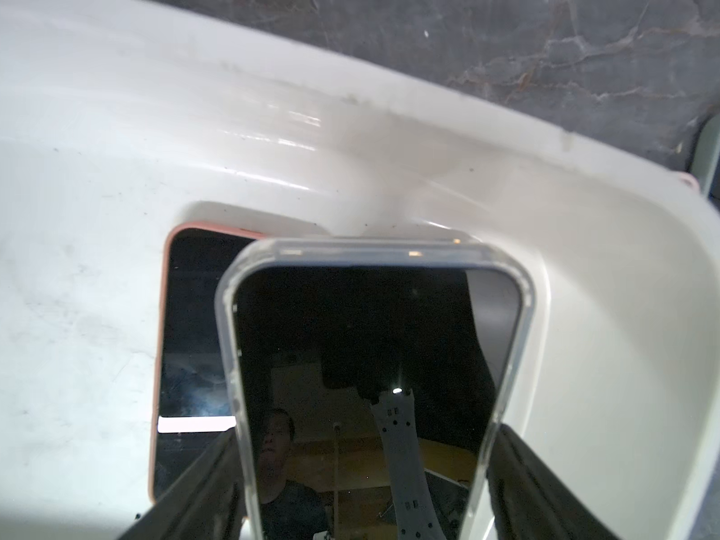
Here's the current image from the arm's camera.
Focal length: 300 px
(1) Depth ordering question: the pink-cased phone located at (186, 327) in front of the point at (267, 468) relative to the camera?
Solution: no
(2) Along the viewing direction, how far away is the point at (535, 514)?
Solution: Estimated at 69mm.
(3) Is the storage box located at (84, 117) less than 88mm away from where the picture was taken?
Solution: no
(4) The point at (666, 131): less than 95mm from camera?
Solution: no
(5) dist the point at (535, 514) to the storage box located at (84, 117)?
Solution: It comes to 205mm.
(6) How far apart are the pink-cased phone located at (186, 327) and the point at (267, 468) in real space, point to point?
Solution: Estimated: 82mm.
(7) How much further away from here is the point at (155, 143) than the point at (393, 83)?
Solution: Estimated 67mm.
